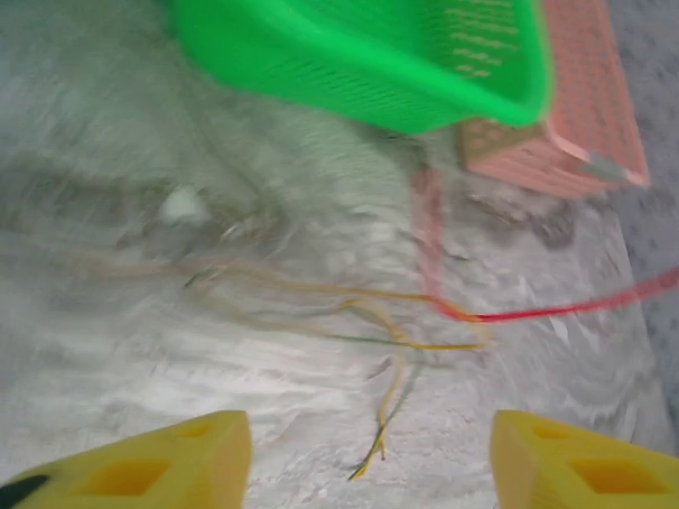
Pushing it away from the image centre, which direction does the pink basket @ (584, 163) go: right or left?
right
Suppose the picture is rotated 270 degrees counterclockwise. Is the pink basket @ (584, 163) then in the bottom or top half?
bottom
